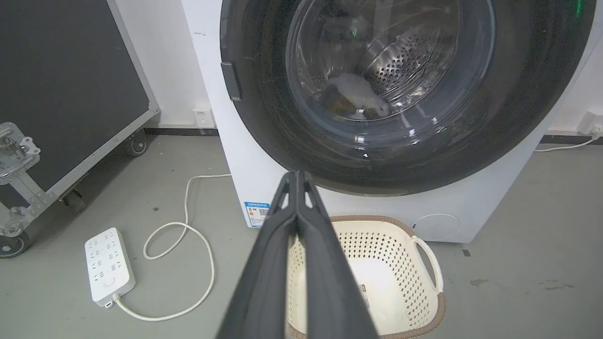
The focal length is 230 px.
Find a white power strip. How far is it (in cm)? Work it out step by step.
Pixel: (110, 267)
Endpoints: (88, 274), (129, 262)
Size in pixels = √((129 − 88)² + (274 − 262)²) = 43 px
Physical size ≈ 11.1 cm
Depth = focal length × physical size / size in pixels = 230 × 11.1 / 43 = 59.4 cm
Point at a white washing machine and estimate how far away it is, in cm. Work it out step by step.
Pixel: (392, 95)
Endpoints: (215, 121), (551, 121)
Size in pixels = 551 − 215 = 336 px
Physical size ≈ 59.5 cm
Depth = focal length × physical size / size in pixels = 230 × 59.5 / 336 = 40.7 cm
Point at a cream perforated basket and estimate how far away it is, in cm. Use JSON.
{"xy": [403, 297], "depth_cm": 50.8}
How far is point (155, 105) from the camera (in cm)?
109.4
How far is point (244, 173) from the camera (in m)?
0.54
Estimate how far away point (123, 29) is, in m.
0.88
